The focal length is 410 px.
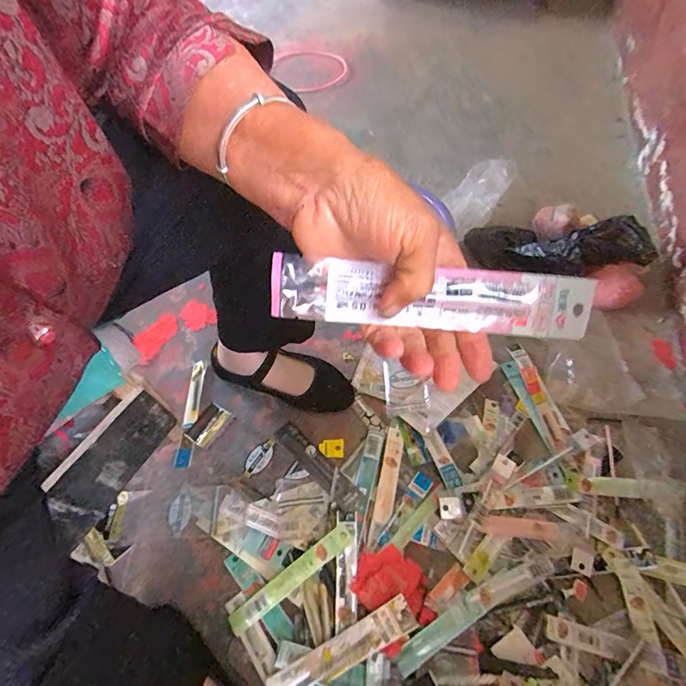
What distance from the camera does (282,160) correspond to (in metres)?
0.216

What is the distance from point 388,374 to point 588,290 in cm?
43.3

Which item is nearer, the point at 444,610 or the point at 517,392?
the point at 444,610

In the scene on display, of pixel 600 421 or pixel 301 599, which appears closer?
pixel 301 599

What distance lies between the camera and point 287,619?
1.625ft

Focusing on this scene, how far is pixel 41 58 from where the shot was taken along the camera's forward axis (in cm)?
16.5

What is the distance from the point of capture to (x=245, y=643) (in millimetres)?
483

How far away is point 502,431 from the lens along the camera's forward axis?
24.45 inches

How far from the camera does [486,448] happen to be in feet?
1.959

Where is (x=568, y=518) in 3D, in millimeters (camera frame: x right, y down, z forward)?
(308, 240, 558)

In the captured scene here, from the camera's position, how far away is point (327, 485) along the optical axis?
0.566 meters

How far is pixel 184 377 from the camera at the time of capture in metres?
0.680

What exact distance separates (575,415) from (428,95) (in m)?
0.997

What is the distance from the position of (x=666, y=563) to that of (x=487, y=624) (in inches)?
10.03

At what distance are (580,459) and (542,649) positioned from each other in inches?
10.04

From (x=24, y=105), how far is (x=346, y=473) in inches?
20.61

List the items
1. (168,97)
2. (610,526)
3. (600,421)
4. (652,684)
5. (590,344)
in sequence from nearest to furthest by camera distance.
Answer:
(168,97) → (652,684) → (610,526) → (600,421) → (590,344)

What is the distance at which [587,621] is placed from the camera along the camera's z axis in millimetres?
502

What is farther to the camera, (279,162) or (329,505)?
(329,505)

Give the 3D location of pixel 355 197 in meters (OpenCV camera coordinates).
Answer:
(0.006, -0.069, 0.193)

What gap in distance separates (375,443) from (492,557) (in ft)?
0.684

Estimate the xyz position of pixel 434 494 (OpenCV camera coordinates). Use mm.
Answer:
(127, 209, 565)

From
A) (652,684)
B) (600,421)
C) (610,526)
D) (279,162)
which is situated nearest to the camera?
(279,162)
